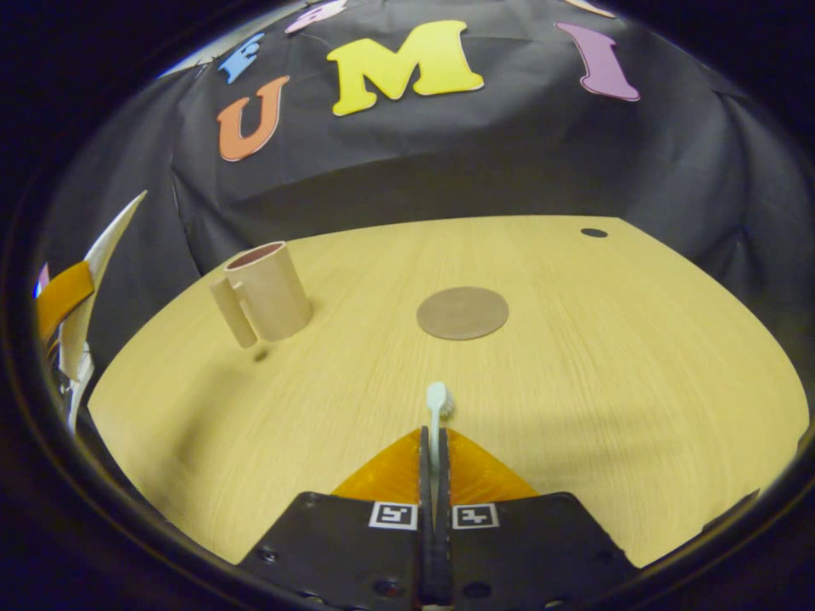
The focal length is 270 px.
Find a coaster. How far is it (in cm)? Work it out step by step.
Location: (463, 311)
Endpoints: (416, 313), (508, 313)
Size in pixels = 508 - 416 = 92 px
Actual size: about 8.7 cm
Depth = focal length * actual size / size in pixels = 270 * 8.7 / 92 = 25.5 cm
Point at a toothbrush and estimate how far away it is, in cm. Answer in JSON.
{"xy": [436, 403], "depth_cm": 15.1}
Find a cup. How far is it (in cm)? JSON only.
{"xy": [264, 291], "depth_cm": 21.5}
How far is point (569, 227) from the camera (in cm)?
45.1
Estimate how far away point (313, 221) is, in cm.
59.1
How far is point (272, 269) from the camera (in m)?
0.213
